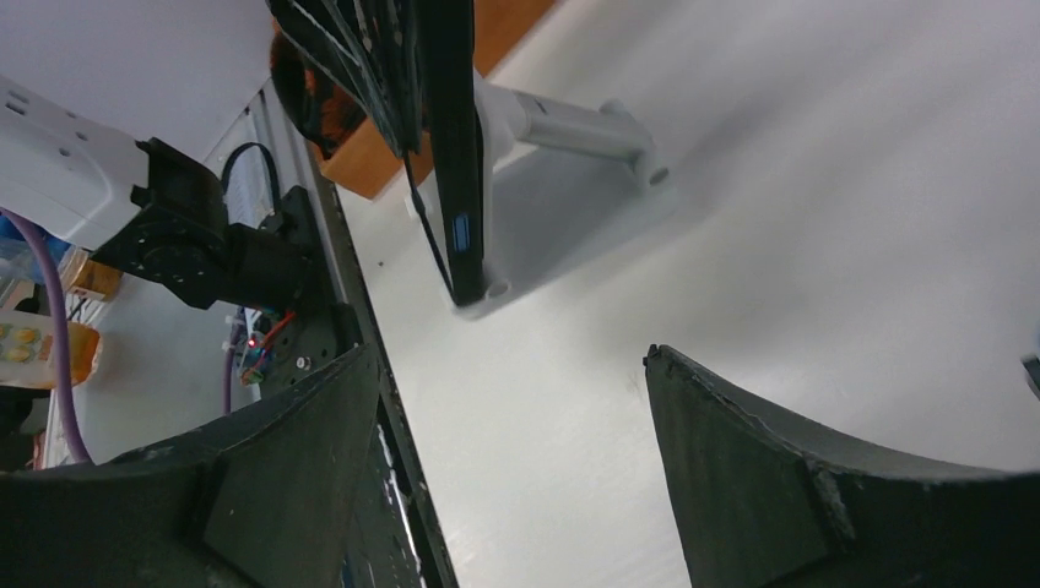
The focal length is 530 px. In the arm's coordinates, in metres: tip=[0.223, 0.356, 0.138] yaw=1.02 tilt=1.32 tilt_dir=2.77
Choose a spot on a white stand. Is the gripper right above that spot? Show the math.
White stand: pixel (568, 189)
Spot straight below the gripper: (663, 414)
Offset right in the image ≈ -0.014 m
Offset up in the image ≈ 0.096 m
Image right, in the arm's axes = (cos(yaw), sin(yaw)) = (cos(1.02), sin(1.02)) = (0.523, 0.852)
Image up, in the arm's axes = (-sin(yaw), cos(yaw)) = (-0.852, 0.523)
Move = offset right × image right + offset up × image up = -0.014 × (0.523, 0.852) + 0.096 × (-0.852, 0.523) = (-0.089, 0.038) m
Goal = tip + move = (0.223, 0.356) + (-0.089, 0.038) = (0.134, 0.394) m
Length of the move = √((-0.089)² + 0.038²) = 0.097 m
Lined up (within 0.02 m)? 0.097 ≥ 0.02, so no
